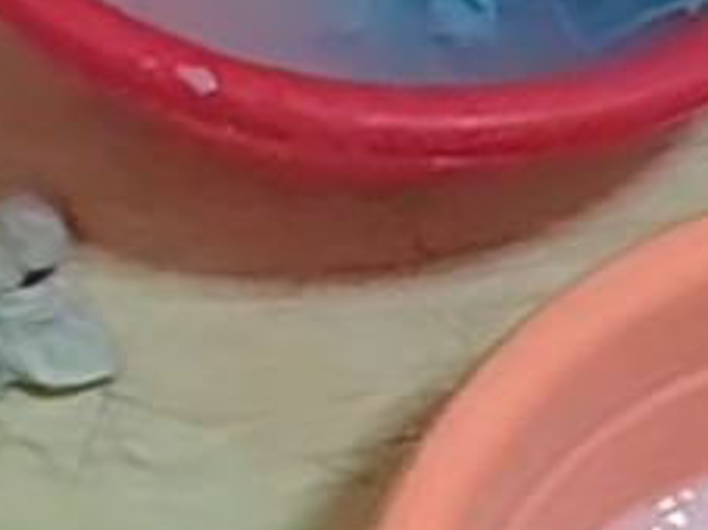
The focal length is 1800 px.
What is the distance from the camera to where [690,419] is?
0.540m

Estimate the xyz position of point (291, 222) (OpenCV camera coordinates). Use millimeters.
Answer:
(-22, -14, 623)

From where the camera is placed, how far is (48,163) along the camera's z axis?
2.025ft

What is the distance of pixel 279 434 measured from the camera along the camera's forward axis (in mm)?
593

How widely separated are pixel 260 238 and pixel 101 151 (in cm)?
6.3

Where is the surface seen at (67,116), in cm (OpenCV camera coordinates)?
(-9.9, -5.1, 61.8)

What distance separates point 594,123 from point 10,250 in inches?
7.68

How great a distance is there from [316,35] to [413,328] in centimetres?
11.1

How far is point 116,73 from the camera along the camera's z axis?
1.667ft

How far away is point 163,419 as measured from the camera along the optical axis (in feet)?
1.939

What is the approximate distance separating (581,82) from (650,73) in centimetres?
1.9

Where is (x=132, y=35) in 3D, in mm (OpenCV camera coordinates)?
(-63, -65, 510)

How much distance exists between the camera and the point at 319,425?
0.596 metres

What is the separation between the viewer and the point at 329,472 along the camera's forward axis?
1.934 ft

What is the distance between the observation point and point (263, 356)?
23.82 inches

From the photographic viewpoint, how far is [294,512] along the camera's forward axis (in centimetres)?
58.3
